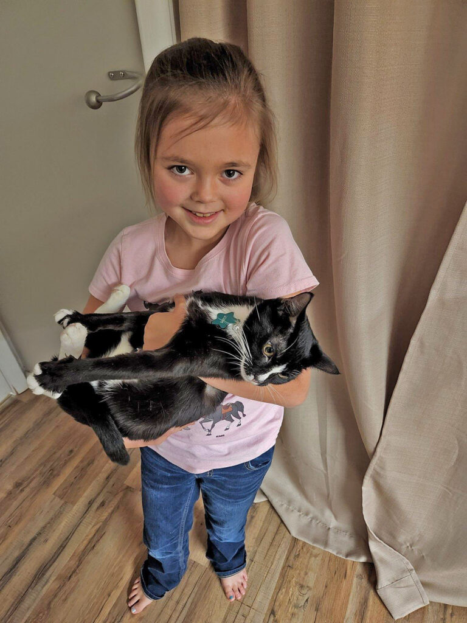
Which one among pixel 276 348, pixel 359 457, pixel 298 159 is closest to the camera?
pixel 276 348

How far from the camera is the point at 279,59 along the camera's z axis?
2.29 feet

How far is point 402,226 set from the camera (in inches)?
30.6

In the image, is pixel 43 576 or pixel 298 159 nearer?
pixel 298 159

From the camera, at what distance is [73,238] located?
4.07ft

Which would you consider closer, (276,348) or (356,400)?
(276,348)

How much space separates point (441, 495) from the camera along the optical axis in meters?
0.97

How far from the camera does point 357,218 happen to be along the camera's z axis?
722mm

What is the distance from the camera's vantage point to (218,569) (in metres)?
1.11

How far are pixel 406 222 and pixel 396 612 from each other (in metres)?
1.14

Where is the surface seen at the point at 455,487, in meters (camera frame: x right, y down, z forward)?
(0.57, 0.46, 0.93)

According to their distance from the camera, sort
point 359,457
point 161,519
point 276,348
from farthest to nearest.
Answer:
point 359,457 → point 161,519 → point 276,348

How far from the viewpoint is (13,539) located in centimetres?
123

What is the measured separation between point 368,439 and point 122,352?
69 centimetres

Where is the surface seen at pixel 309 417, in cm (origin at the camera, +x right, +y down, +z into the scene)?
(23, 33, 111)

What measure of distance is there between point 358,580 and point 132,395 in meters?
1.04

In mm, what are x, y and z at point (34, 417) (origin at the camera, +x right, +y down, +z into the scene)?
(-902, 478, 1631)

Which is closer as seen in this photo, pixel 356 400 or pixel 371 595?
pixel 356 400

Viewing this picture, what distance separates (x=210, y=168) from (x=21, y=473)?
1.47m

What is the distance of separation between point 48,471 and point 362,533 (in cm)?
119

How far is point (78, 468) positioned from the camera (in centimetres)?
144

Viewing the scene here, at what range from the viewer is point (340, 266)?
2.57 feet

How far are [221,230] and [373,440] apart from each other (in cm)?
69
